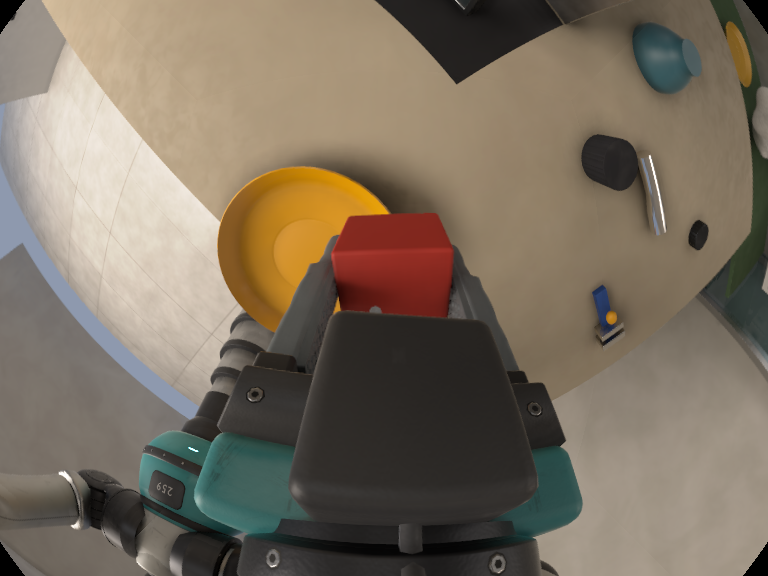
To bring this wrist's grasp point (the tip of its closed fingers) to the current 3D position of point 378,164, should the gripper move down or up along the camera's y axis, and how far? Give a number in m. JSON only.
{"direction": "up", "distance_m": 0.123}

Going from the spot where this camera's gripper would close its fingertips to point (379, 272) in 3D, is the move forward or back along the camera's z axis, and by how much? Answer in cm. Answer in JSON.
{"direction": "back", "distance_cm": 4.9}

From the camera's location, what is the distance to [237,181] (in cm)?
31.5

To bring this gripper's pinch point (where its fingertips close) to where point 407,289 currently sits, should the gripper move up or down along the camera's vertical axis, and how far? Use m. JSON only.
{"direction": "down", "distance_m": 0.023}

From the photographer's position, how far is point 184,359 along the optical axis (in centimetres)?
172.1

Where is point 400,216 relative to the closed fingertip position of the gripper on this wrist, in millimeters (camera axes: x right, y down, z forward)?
(3, -17, -19)

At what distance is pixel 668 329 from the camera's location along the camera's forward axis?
110.2cm

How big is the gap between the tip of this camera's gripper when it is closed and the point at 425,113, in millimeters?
207

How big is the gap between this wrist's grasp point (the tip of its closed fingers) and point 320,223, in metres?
0.20

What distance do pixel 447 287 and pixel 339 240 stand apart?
0.05 metres

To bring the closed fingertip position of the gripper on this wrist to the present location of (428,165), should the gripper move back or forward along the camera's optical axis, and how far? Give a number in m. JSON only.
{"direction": "forward", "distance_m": 0.136}

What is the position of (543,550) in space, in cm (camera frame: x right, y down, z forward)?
(85.9, 141.4, 82.8)

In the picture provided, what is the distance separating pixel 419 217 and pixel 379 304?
0.05 meters

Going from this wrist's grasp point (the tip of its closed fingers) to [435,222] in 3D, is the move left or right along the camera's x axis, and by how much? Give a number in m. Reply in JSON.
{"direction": "right", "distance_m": 0.020}

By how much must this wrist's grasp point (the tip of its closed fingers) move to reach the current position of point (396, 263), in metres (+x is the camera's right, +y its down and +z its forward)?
(-0.001, 0.012, -0.051)

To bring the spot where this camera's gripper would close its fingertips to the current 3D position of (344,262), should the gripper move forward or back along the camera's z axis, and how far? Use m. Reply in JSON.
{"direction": "back", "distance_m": 0.051}

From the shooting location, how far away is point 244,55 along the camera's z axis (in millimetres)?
222

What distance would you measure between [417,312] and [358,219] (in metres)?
0.06

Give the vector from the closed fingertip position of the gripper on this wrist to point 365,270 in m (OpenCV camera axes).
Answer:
(-0.014, 0.015, -0.049)

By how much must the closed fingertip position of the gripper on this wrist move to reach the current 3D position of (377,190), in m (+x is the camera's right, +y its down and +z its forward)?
(-0.014, -0.096, 0.156)
